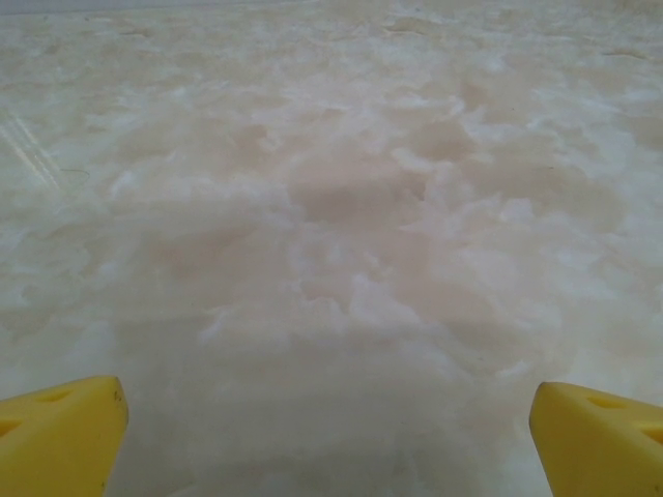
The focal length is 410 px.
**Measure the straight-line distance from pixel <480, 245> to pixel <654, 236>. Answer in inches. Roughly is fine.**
3 inches

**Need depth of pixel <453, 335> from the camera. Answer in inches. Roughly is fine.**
6 inches

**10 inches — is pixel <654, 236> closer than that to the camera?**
Yes

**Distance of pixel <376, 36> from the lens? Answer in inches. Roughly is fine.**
12 inches

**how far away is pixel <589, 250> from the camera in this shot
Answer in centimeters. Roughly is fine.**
19 centimeters

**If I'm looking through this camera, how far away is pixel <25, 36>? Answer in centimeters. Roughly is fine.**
32 centimeters

